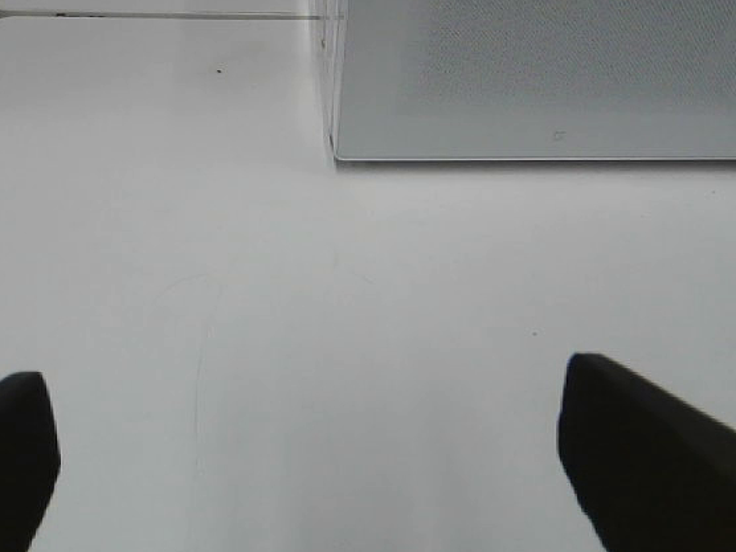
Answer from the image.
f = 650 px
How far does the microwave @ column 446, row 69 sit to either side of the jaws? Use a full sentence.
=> The left/right displacement of the microwave @ column 446, row 69 relative to the tool tip is 4.1 in to the right.
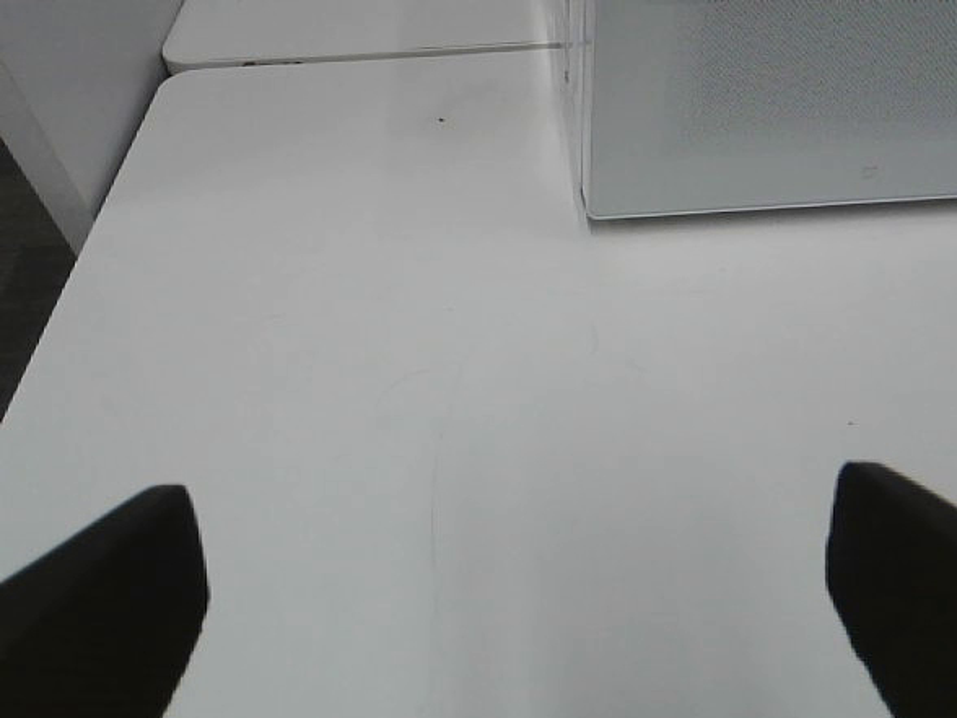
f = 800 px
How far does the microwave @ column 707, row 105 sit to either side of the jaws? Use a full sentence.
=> The left/right displacement of the microwave @ column 707, row 105 relative to the tool tip is 4.5 in to the right.
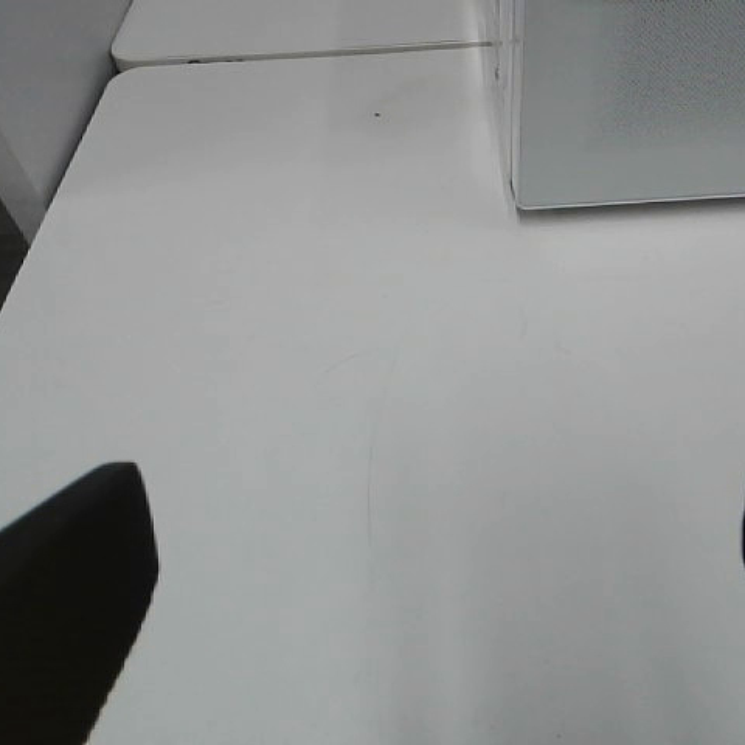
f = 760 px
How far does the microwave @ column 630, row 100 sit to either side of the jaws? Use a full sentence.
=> The left/right displacement of the microwave @ column 630, row 100 relative to the tool tip is 4.5 in to the right.
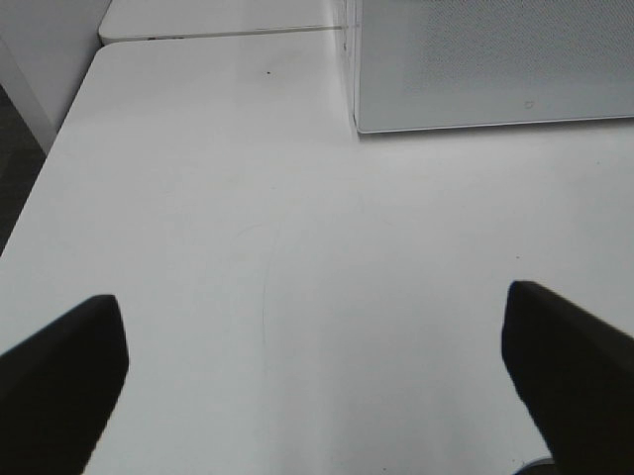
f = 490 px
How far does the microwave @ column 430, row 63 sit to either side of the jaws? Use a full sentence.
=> The left/right displacement of the microwave @ column 430, row 63 relative to the tool tip is 4.5 in to the right.
